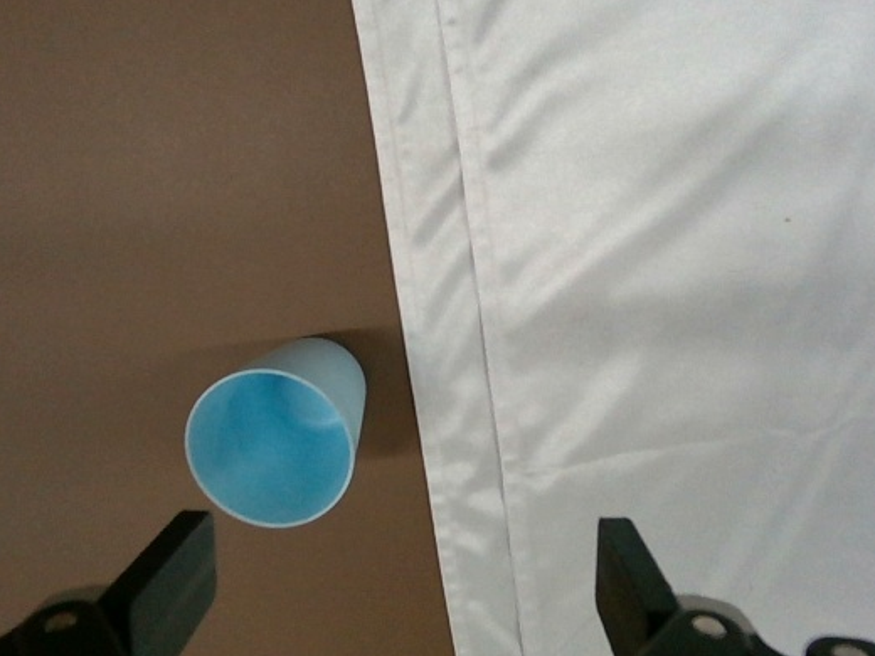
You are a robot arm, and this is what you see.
cloth in view ... yep
blue cup position in the image ... (278, 434)
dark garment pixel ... can't see any dark garment
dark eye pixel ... not in this picture
